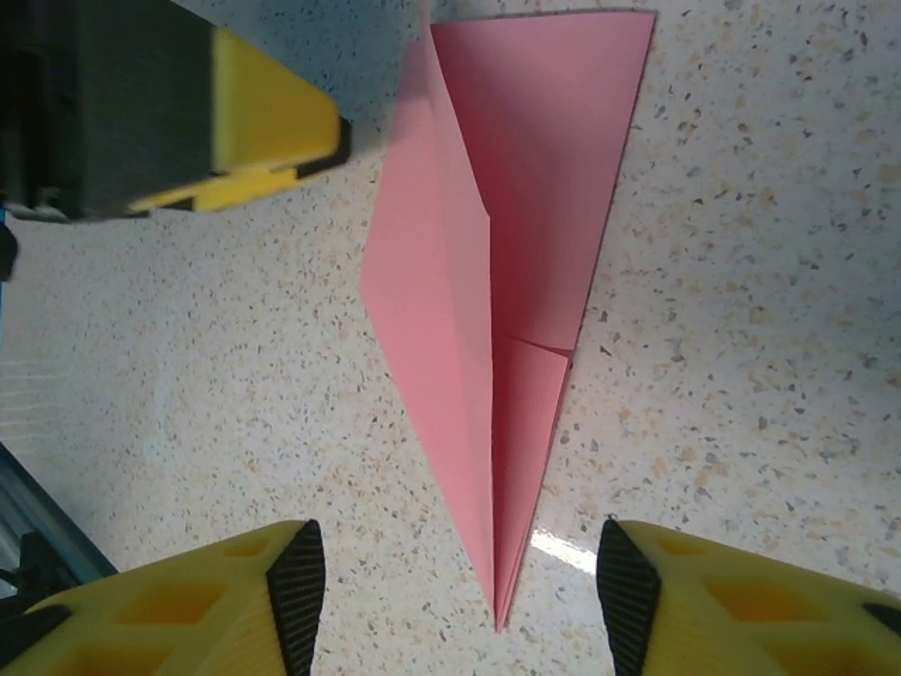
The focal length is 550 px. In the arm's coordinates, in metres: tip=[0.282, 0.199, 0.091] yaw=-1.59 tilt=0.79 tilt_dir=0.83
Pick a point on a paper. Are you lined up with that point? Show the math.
Paper: pixel (514, 111)
Going straight down, the gripper lands at: (633, 469)
Offset right in the image: about -0.036 m
Offset up in the image: about 0.114 m
Image right, in the arm's axes = (cos(yaw), sin(yaw)) = (cos(-1.59), sin(-1.59)) = (-0.019, -1.000)
Image up, in the arm's axes = (-sin(yaw), cos(yaw)) = (1.000, -0.019)
Move = offset right * image right + offset up * image up = -0.036 * (-0.019, -1.000) + 0.114 * (1.000, -0.019) = (0.115, 0.034) m
Goal = tip + move = (0.282, 0.199) + (0.115, 0.034) = (0.397, 0.233) m
Length of the move = sqrt(0.115^2 + 0.034^2) = 0.120 m
Lined up (within 0.02 m)? 0.120 >= 0.02, so no
